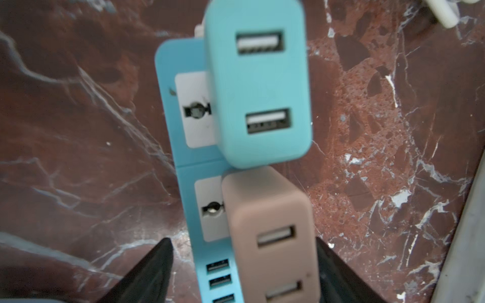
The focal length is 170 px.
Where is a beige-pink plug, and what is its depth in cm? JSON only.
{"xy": [268, 208], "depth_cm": 4.9}
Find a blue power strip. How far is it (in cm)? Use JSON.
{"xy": [201, 163], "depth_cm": 8.8}
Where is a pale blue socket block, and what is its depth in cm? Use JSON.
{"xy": [258, 81], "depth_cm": 4.3}
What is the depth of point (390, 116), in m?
0.143
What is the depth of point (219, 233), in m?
0.094
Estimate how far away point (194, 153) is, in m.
0.087
